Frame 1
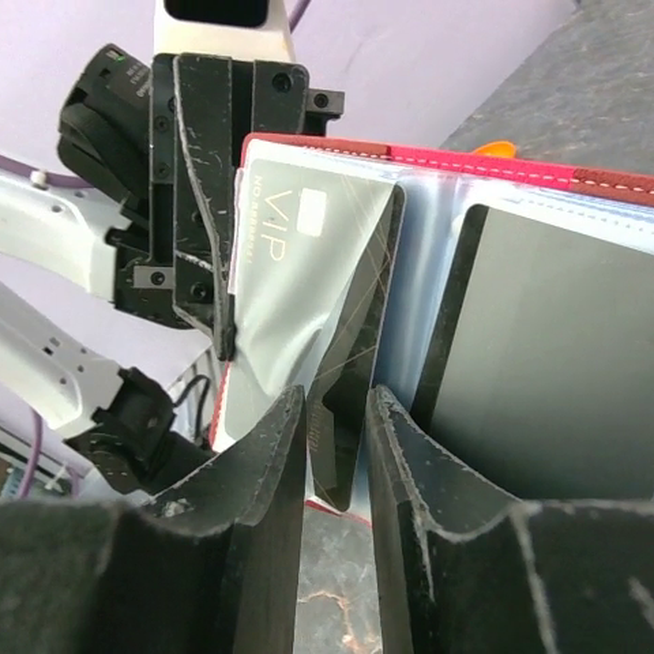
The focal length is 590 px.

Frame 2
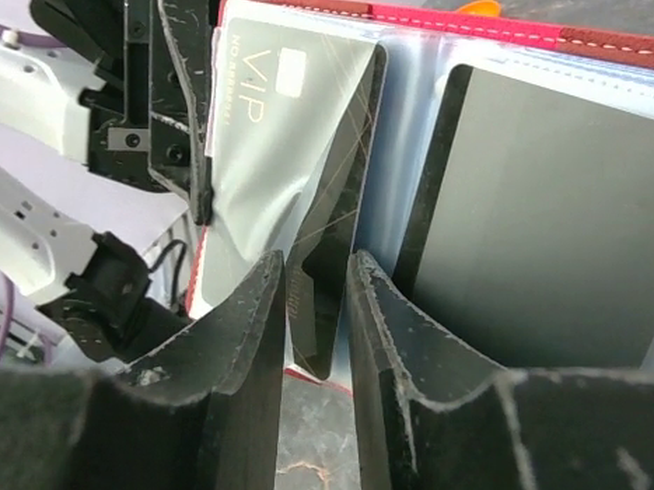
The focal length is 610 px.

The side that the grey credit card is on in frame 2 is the right.
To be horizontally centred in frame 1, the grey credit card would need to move left.
